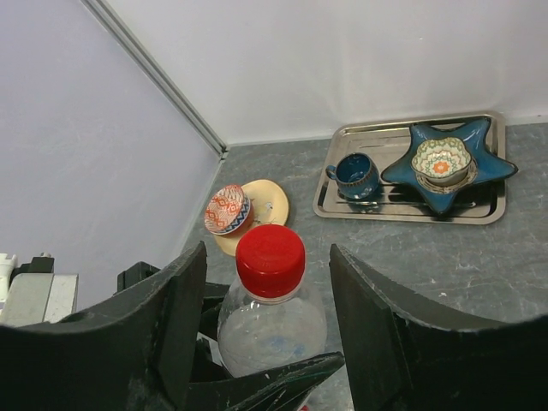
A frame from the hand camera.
- Between the dark blue cup located at (354, 175) and the red cap located at (271, 254), which one is actually smaller?
A. the red cap B. the dark blue cup
- A.
- To get to the dark blue cup located at (354, 175), must the red cap located at (271, 254) move right or left in the picture?
A. left B. right
- B.
- quick one: in the image, would the dark blue cup located at (354, 175) go down or up to get to the red cap located at (271, 254)?
A. up B. down
- B.
- Which is it for the dark blue cup located at (354, 175) to reach the red cap located at (271, 254): farther from the camera, or closer to it?
A. farther B. closer
- B.
